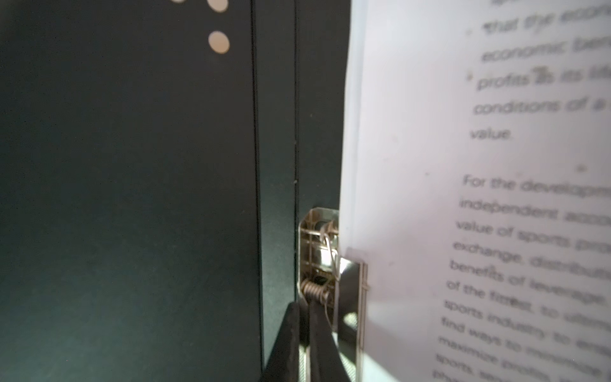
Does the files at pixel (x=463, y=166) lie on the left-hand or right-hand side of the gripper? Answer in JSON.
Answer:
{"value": "right"}
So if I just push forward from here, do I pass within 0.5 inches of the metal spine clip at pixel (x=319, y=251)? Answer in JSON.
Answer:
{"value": false}
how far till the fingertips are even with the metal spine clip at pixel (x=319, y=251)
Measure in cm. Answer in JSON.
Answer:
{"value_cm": 1.0}
